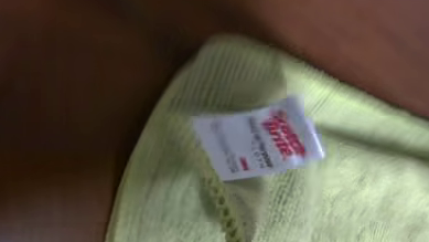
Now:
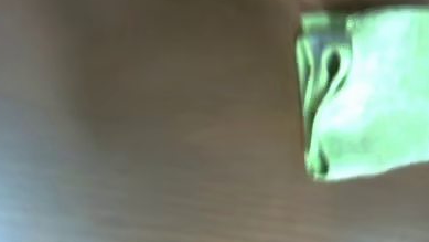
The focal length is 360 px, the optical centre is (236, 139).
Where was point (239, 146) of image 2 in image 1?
out of view
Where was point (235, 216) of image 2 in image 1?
out of view
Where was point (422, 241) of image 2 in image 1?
out of view
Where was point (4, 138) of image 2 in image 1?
out of view
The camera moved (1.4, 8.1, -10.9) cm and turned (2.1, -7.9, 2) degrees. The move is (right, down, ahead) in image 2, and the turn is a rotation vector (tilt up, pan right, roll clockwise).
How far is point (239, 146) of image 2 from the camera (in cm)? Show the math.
Match in image 1: out of view, so can't triangulate
Depth ≈ 26.3 cm
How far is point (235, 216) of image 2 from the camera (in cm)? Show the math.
Match in image 1: out of view, so can't triangulate
Depth ≈ 26.7 cm
